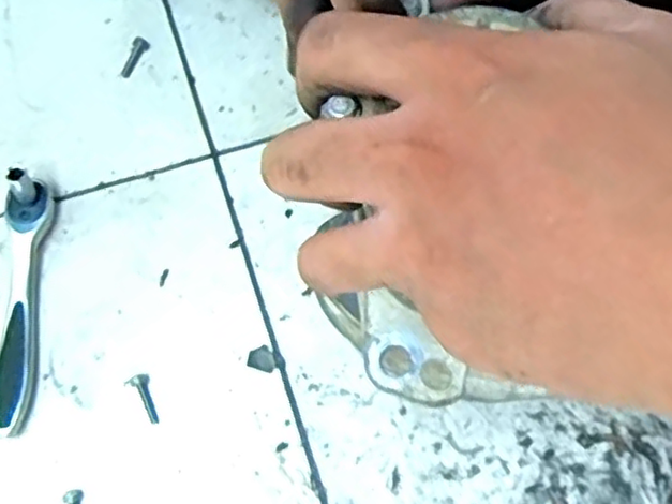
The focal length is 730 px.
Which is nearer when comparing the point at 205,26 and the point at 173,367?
the point at 173,367

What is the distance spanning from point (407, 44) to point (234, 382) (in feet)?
0.92

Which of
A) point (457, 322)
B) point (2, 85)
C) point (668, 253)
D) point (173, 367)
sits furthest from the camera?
point (2, 85)

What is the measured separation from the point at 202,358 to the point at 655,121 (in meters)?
0.32

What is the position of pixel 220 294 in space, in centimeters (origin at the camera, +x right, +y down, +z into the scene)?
(-6.9, 2.5, 43.3)

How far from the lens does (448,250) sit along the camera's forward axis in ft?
0.54

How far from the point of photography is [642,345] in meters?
0.14

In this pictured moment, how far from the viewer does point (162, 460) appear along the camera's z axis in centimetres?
40.0

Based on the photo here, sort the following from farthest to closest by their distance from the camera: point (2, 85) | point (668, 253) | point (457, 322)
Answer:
point (2, 85)
point (457, 322)
point (668, 253)

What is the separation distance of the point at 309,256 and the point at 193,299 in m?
0.25

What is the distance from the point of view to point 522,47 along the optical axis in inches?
6.67

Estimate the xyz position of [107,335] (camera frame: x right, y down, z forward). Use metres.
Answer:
(-0.132, 0.048, 0.422)

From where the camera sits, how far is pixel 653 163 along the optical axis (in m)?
0.15

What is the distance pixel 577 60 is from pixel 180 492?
32.1 cm

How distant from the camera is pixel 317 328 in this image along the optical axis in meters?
0.43

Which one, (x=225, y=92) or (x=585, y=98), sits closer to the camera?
(x=585, y=98)

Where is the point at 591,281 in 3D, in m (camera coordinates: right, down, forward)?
(0.051, 0.006, 0.149)

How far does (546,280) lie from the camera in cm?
15.4

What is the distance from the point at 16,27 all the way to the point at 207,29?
0.13 m

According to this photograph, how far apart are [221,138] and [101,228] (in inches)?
3.70

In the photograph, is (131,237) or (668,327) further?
(131,237)

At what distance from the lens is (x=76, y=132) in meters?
0.46

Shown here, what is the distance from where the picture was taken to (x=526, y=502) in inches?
15.84
